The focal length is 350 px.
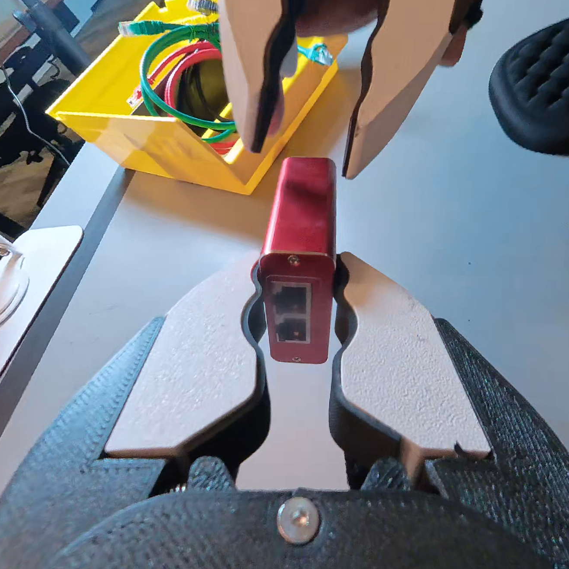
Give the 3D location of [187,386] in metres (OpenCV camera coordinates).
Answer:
(-0.021, 0.022, 0.076)

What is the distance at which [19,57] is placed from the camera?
190.7cm

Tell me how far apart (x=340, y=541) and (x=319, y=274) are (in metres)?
0.072

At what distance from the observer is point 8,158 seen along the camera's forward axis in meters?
2.000

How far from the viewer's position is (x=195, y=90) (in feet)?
1.321

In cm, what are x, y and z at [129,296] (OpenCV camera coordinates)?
(-15.4, 1.2, 35.8)

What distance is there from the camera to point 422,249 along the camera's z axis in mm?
238

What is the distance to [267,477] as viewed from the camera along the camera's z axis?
0.212m

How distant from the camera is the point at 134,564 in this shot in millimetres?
47

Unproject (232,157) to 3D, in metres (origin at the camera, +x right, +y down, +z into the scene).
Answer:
(-0.044, -0.108, 0.300)

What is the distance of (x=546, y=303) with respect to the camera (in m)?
0.187

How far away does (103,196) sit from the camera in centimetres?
49.4

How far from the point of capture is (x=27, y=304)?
43.1cm
